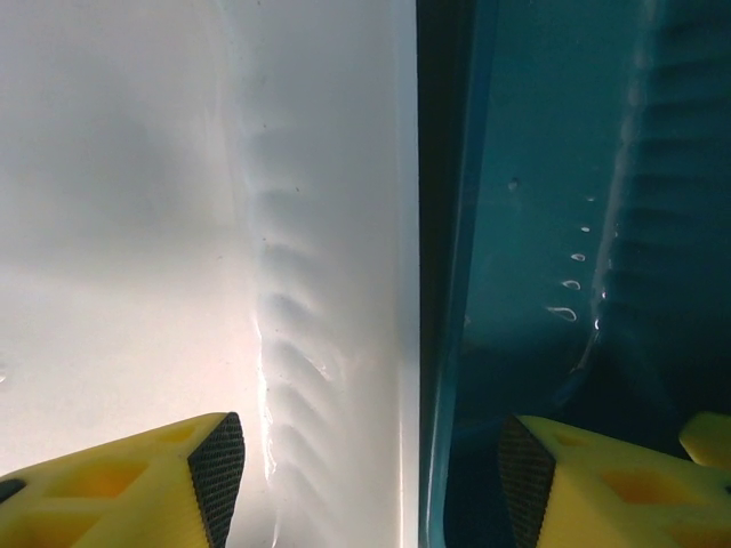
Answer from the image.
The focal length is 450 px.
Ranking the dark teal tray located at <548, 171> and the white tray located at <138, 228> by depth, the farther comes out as the dark teal tray.
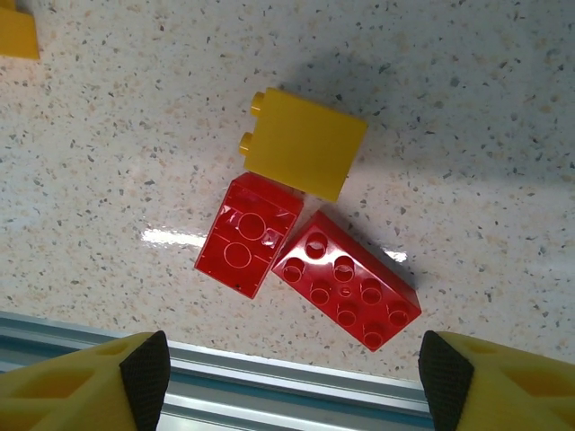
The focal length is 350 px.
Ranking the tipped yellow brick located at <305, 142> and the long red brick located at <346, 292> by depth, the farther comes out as the long red brick.
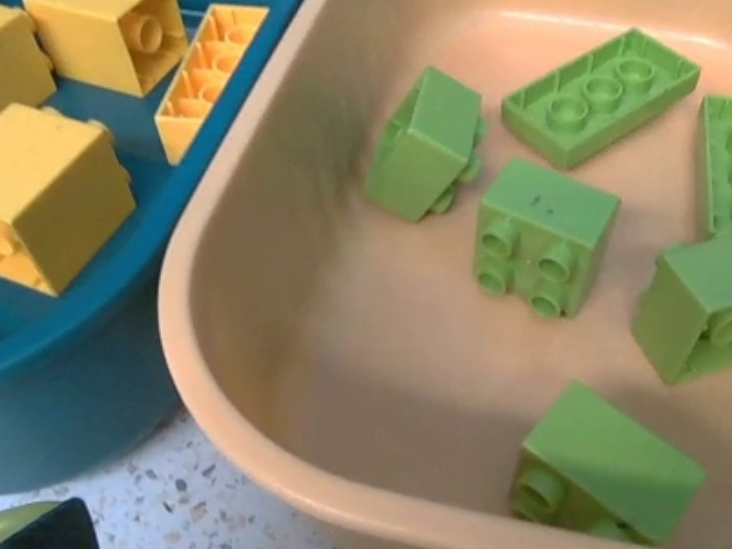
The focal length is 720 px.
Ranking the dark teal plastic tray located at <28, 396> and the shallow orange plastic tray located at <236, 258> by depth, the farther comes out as the shallow orange plastic tray.
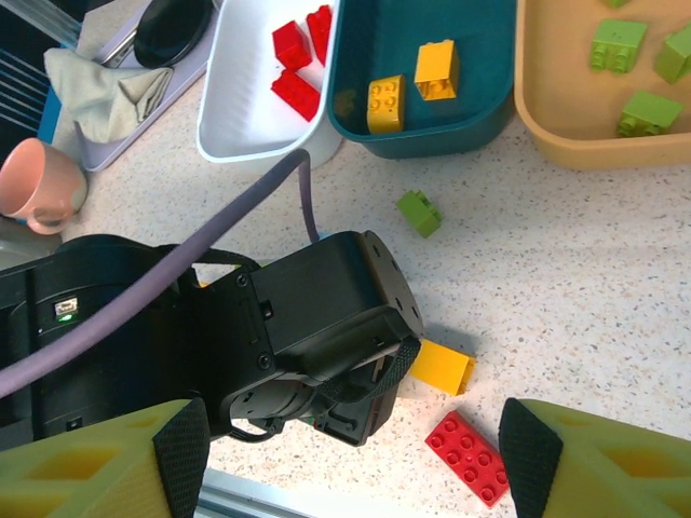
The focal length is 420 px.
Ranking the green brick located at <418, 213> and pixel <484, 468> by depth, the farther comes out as the green brick located at <418, 213>.
